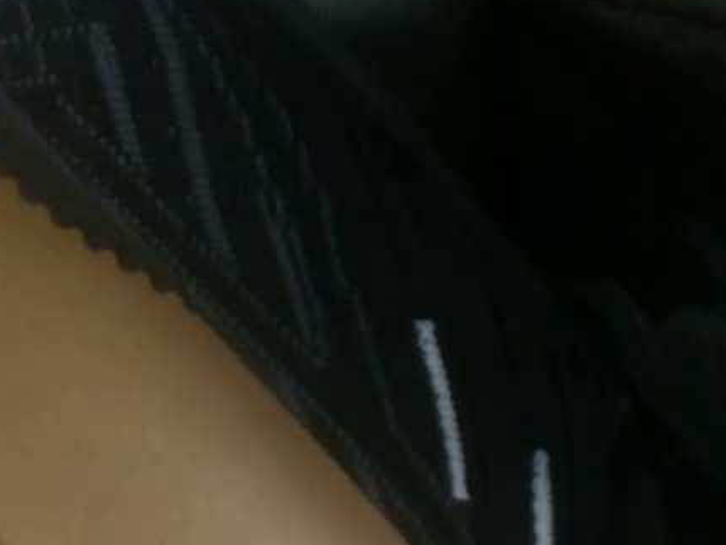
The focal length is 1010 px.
> Estimate the camera's range to the surface at (37, 512). Report lengths in centimetres.
Around 24.0 cm
> Estimate the camera's range to the surface at (252, 417). Report lengths in centimetres.
Around 24.7 cm
> Estimate the camera's range to the surface at (68, 522). Report lengths in centimetres.
Around 24.0 cm
> Estimate the camera's range to the surface at (16, 336). Report lengths in centimetres.
Around 24.2 cm
> Estimate the camera's range to the surface at (227, 372). Report lengths in centimetres.
Around 24.8 cm
